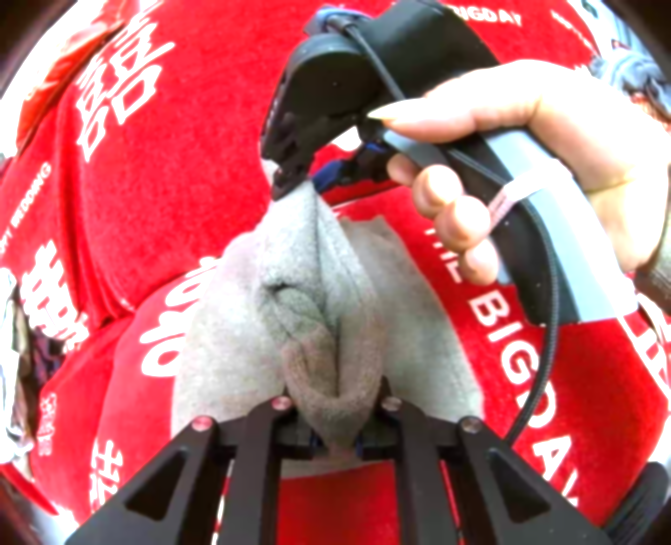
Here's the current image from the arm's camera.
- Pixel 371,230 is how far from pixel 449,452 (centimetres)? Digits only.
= 24.3
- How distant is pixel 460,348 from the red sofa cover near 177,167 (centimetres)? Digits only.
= 39.4
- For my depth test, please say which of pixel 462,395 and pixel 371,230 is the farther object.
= pixel 371,230
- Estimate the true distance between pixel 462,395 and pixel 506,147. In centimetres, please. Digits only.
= 13.2
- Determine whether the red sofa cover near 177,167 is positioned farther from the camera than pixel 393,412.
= Yes.
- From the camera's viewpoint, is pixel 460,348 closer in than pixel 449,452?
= No.
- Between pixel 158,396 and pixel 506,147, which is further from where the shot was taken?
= pixel 158,396
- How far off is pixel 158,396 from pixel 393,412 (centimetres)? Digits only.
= 28.8
